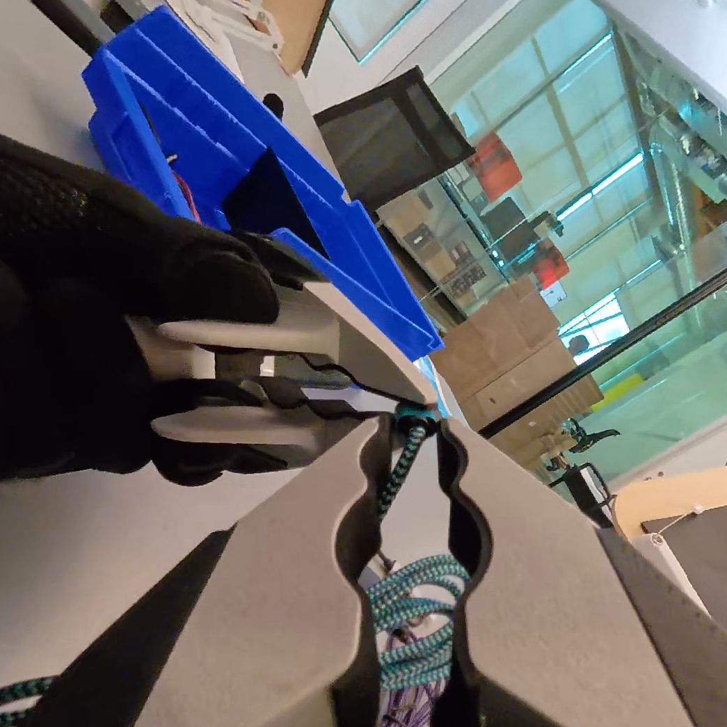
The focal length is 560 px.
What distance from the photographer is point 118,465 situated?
18.8 cm

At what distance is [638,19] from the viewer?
424.6 centimetres

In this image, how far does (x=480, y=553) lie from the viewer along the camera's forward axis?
8.4 centimetres

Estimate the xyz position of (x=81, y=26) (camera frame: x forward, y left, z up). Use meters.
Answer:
(0.616, 0.249, 0.284)

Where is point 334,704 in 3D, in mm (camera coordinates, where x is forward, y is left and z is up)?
(62, 4, -43)

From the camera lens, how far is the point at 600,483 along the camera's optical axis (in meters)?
2.208

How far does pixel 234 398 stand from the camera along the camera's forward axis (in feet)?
0.634

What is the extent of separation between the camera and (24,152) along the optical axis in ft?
0.591

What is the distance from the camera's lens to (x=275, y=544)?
89 mm

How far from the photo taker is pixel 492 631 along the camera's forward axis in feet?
0.225
